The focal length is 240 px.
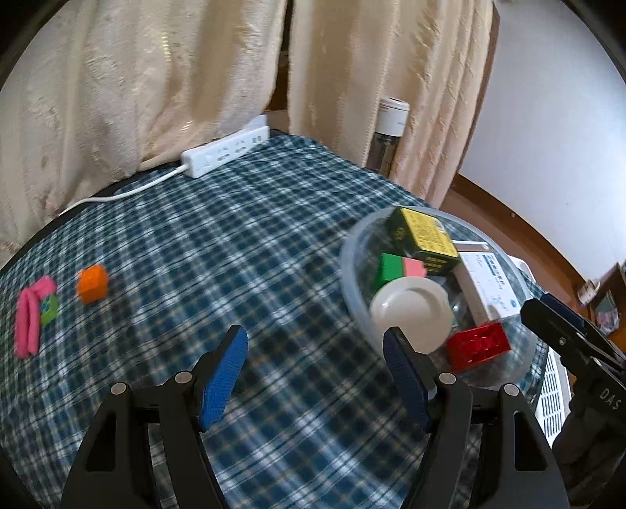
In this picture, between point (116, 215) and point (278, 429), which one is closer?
point (278, 429)

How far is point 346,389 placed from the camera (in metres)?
0.157

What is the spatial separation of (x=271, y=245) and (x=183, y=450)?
0.707 feet

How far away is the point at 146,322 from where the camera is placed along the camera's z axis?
0.171 meters

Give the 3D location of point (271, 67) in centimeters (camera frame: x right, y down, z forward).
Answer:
(-7.2, -33.7, 30.5)

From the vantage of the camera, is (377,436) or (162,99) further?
(162,99)

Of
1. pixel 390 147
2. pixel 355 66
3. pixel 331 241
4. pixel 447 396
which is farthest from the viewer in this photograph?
pixel 390 147

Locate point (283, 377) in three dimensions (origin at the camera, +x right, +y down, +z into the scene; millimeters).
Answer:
(-22, 80, 160)

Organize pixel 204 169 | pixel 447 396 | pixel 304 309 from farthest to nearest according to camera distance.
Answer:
pixel 204 169 > pixel 304 309 > pixel 447 396

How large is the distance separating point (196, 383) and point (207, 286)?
0.149 metres

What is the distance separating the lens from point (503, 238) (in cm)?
166.6

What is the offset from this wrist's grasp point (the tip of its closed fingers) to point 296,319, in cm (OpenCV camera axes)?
(-1.4, 0.9, 6.3)

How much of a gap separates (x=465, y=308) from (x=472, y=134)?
2420mm

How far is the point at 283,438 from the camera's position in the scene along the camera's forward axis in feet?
0.424

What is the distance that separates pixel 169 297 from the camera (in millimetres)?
192

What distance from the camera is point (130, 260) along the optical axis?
8.44 inches

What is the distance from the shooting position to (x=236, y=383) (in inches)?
5.99

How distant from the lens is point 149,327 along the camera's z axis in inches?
6.63

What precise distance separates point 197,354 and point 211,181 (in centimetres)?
27.2

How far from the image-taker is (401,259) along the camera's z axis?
20.7 centimetres

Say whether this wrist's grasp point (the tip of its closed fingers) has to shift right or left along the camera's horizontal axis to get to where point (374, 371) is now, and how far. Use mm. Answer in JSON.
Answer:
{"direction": "right", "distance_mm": 46}

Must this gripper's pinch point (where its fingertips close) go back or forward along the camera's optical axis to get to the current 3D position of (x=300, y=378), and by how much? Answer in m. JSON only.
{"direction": "forward", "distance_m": 0.030}

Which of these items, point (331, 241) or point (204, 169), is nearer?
point (331, 241)

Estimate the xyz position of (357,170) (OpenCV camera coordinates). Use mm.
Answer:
(75, -163, 388)

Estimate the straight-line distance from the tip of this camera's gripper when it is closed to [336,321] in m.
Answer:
0.068

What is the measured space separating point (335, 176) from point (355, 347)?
27.4 centimetres

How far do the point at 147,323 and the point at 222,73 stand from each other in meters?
0.355
